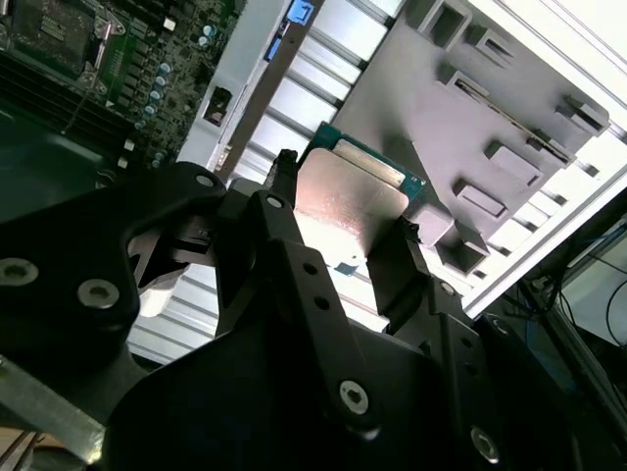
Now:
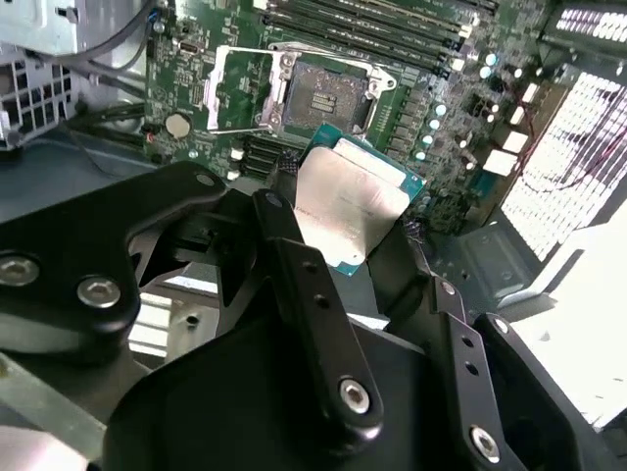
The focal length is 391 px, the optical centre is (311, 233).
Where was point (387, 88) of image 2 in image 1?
[116, 33]
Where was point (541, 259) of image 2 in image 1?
hidden
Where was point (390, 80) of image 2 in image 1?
[119, 26]
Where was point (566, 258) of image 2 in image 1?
hidden
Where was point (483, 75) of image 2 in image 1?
[202, 44]
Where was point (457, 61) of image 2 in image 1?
[167, 20]
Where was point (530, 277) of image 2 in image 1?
hidden
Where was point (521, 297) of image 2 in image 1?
hidden
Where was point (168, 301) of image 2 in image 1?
out of view
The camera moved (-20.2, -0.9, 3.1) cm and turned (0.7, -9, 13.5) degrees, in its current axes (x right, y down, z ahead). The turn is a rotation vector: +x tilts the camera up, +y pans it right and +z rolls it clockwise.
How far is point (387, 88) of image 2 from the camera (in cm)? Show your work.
Same point in image 1: (116, 33)
Lens distortion: small
With the camera's turn undone = (116, 33) rotated by (-0.7, 9, -13.5) degrees = (151, 93)
Parallax in x = 151 - 387 = -236 px
Pixels from centre = 151 - 311 = -160 px
Depth = (focal length * move right - pixels from centre * move ahead) / parallax = (391 * (-20.2) - (-160) * 3.1) / (-236) = (-7898.2 - (-496)) / (-236) = -7402.2 / (-236) = 31.4 cm
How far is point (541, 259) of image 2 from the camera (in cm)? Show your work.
Same point in image 1: hidden, so can't triangulate
Depth by eye ≈ 25.9 cm
